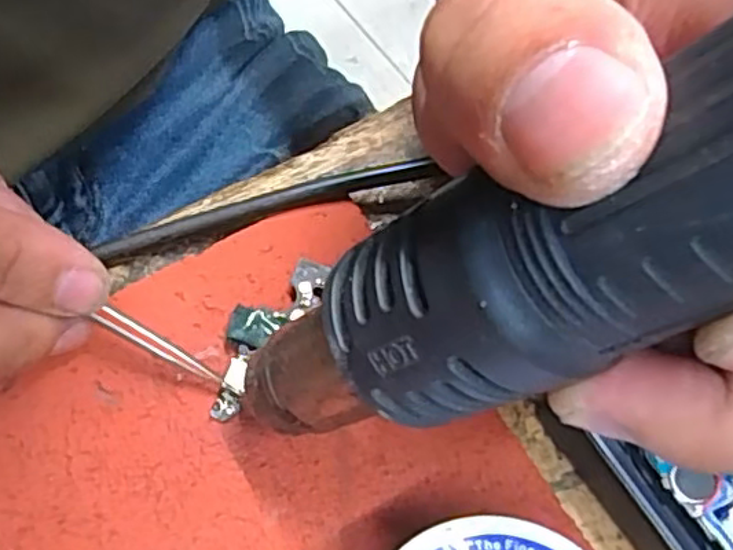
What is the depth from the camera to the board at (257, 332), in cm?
19.9
